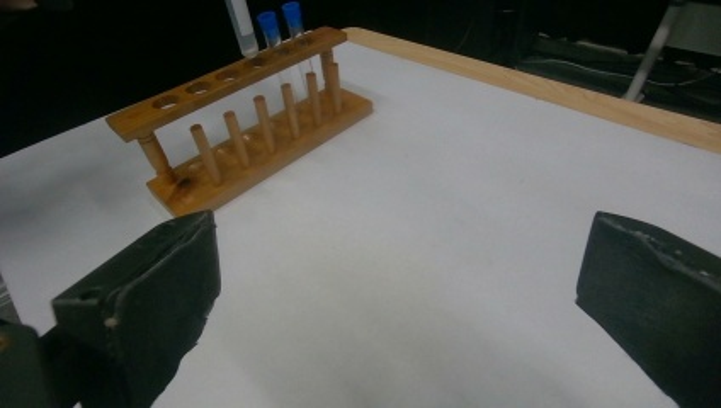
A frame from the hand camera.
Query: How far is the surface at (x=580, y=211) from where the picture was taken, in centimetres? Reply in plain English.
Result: The camera is separated from the surface at (x=580, y=211) by 30.1cm.
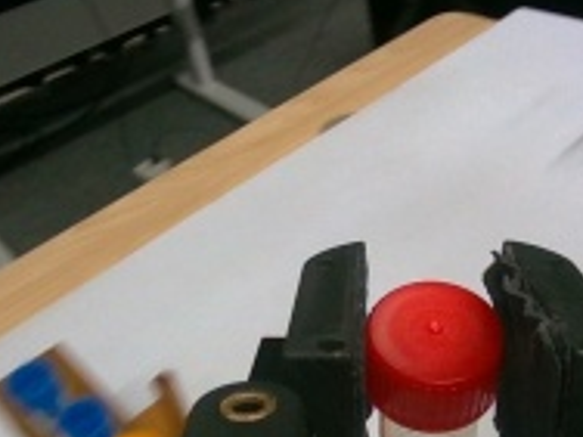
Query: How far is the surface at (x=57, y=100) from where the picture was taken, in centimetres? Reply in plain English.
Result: The camera is separated from the surface at (x=57, y=100) by 214.6cm.
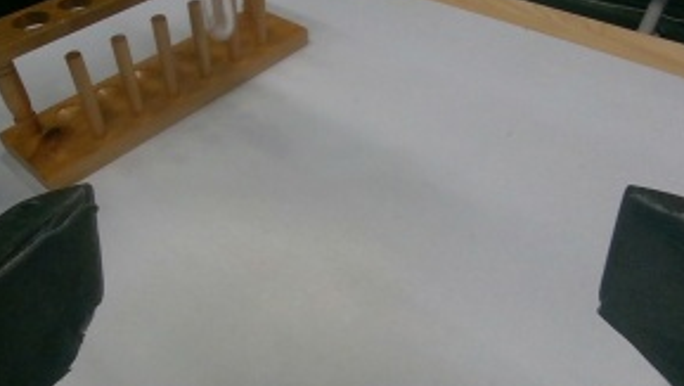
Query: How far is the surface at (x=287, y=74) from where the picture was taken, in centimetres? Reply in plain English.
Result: The camera is separated from the surface at (x=287, y=74) by 40.4cm.
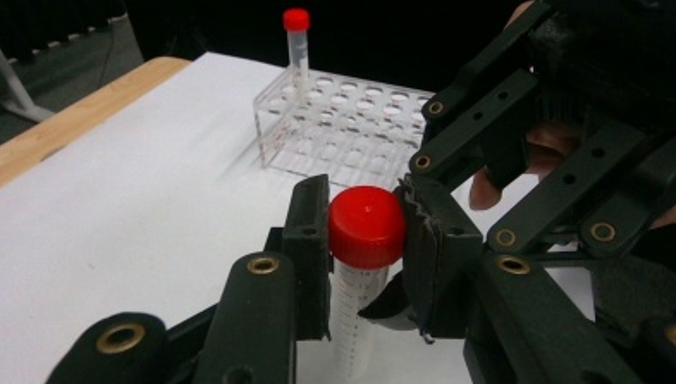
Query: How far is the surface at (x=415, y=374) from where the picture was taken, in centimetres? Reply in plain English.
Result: The camera is separated from the surface at (x=415, y=374) by 22.8cm.
